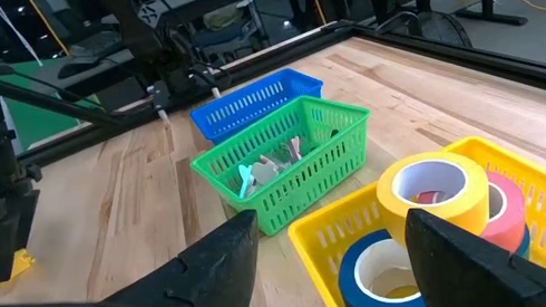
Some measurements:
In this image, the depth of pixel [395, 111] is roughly 17.2 in.
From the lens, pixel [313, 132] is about 16.3 in away.
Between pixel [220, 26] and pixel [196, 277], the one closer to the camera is pixel [196, 277].
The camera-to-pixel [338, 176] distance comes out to 13.3 in.
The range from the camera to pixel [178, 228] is 15.0 in.
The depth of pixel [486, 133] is 13.4 in.
